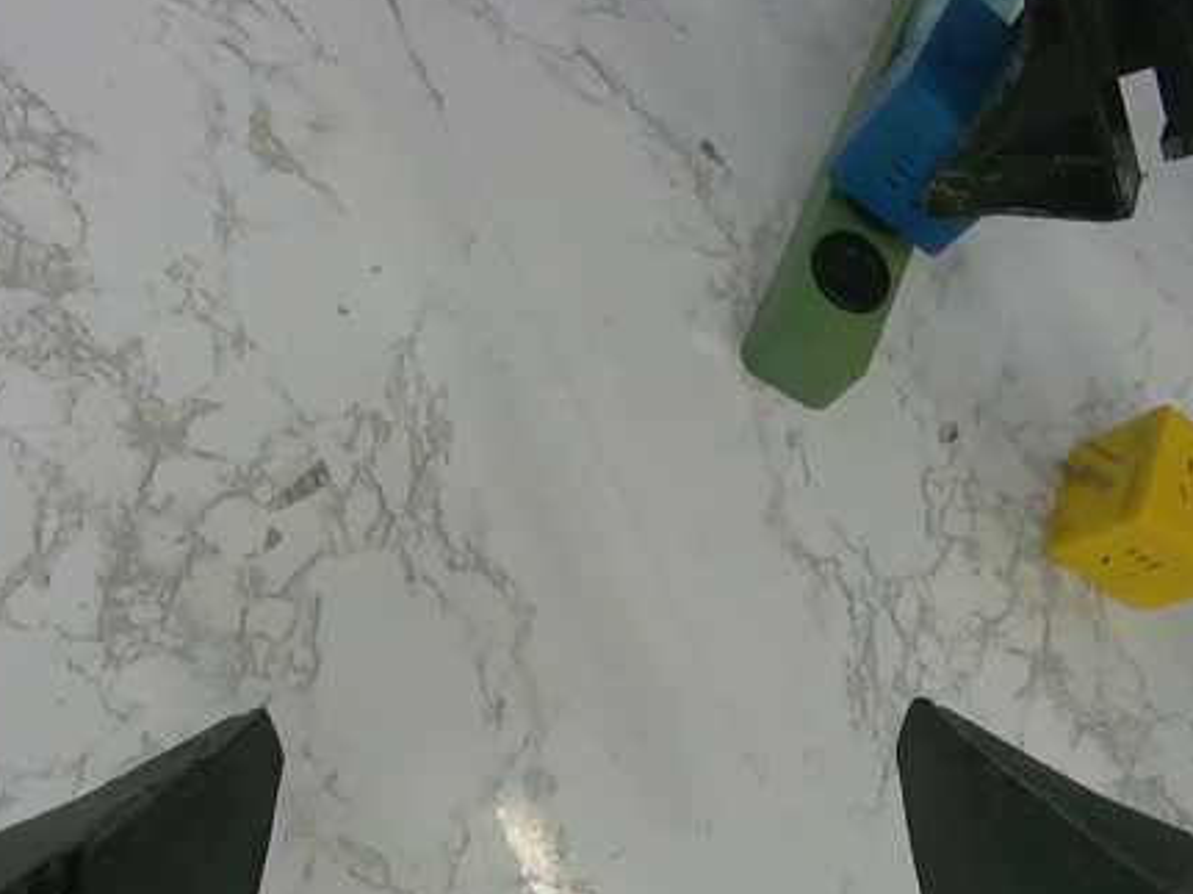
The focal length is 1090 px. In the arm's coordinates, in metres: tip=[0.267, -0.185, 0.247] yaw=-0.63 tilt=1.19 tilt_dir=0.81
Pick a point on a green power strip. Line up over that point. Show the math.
Green power strip: pixel (831, 294)
Spot straight below the gripper: (377, 848)
Error right in the image ~ 0.167 m
Error up in the image ~ 0.222 m
Image right, in the arm's axes = (cos(yaw), sin(yaw)) = (cos(-0.63), sin(-0.63)) = (0.808, -0.589)
Image up, in the arm's axes = (-sin(yaw), cos(yaw)) = (0.589, 0.808)
Move = error right * image right + error up * image up = 0.167 * (0.808, -0.589) + 0.222 * (0.589, 0.808) = (0.266, 0.081) m
Target = tip + move = (0.267, -0.185) + (0.266, 0.081) = (0.533, -0.104) m
Length of the move = sqrt(0.266**2 + 0.081**2) = 0.278 m
Lined up already (within 0.02 m)? 0.278 >= 0.02, so no
